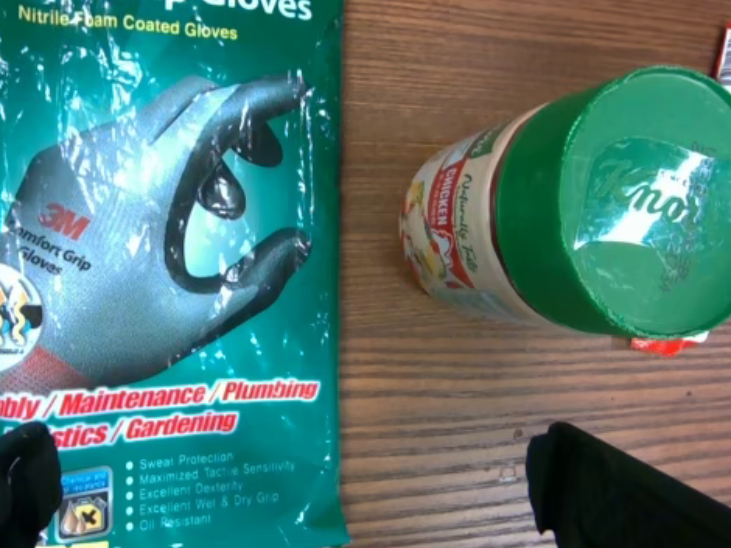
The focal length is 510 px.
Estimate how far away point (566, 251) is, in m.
0.114
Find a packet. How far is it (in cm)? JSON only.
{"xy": [125, 112], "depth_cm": 15.5}
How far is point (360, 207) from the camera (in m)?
0.190
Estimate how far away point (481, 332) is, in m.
0.203
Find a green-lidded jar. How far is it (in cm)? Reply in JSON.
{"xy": [616, 186], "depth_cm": 11.8}
